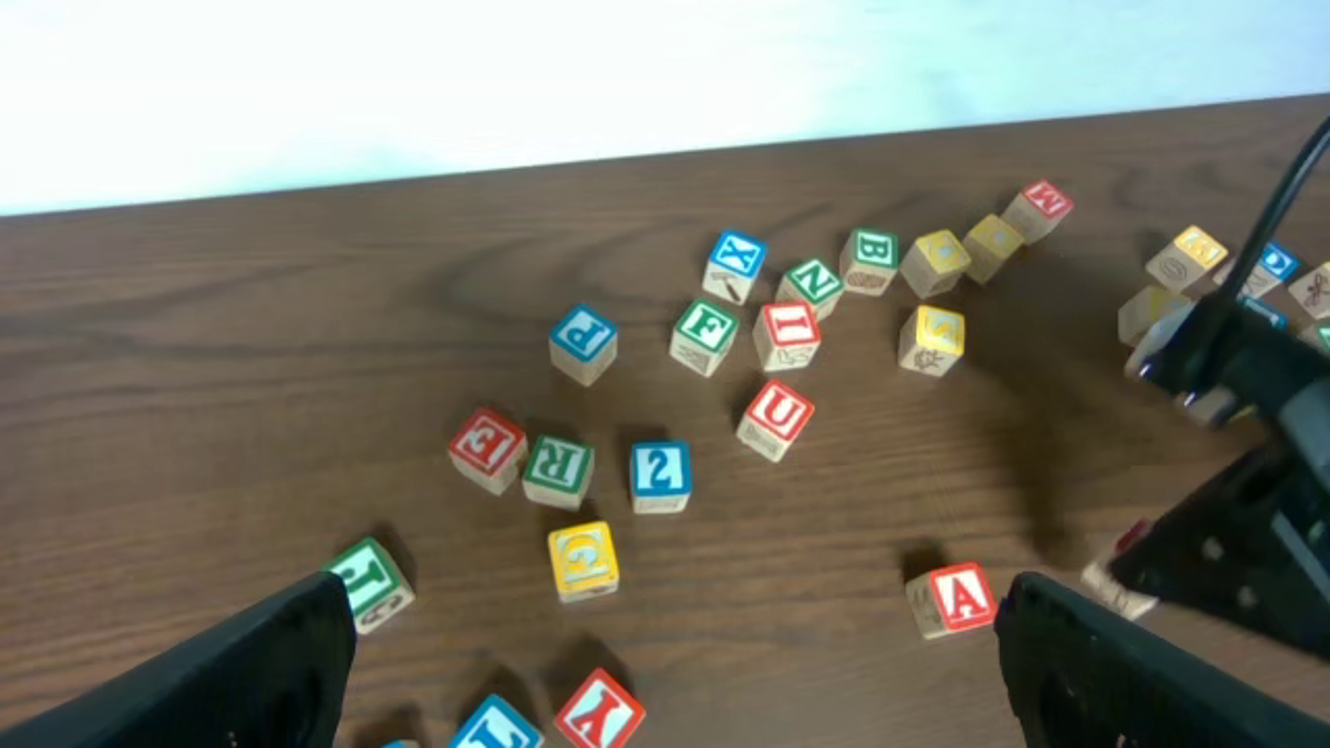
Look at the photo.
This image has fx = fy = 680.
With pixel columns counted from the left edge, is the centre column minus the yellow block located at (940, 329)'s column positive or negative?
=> Negative.
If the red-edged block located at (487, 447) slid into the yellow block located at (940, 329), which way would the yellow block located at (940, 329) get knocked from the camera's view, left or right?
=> Right.
